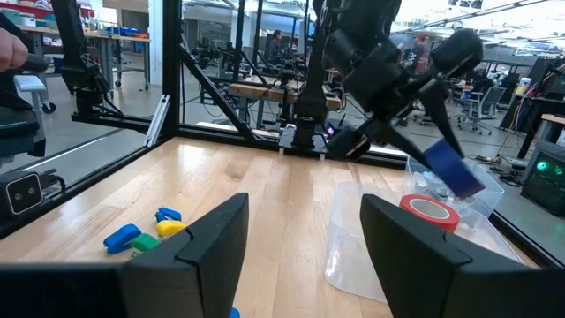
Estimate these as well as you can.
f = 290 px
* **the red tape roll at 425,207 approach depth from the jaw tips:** 19.9 centimeters
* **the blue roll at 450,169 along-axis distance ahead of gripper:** 16.0 centimeters
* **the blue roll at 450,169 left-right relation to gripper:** Right
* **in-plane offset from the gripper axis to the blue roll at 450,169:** 15.1 centimeters to the right, 5.0 centimeters down
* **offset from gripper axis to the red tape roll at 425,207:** 15.6 centimeters to the right, 11.4 centimeters down
